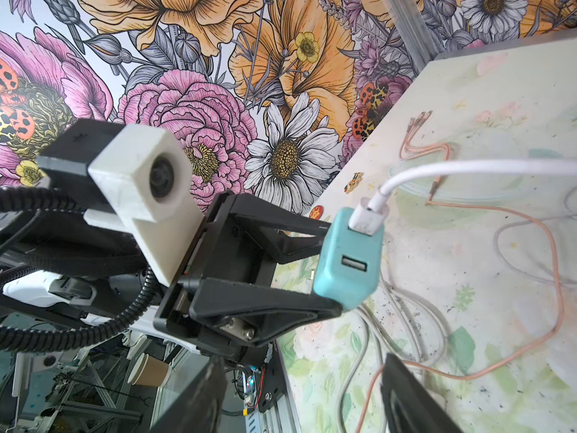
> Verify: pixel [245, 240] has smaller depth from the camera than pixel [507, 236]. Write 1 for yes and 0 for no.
1
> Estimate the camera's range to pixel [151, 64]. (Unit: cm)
approximately 55.1 centimeters
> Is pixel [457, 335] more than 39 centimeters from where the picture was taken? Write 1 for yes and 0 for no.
0
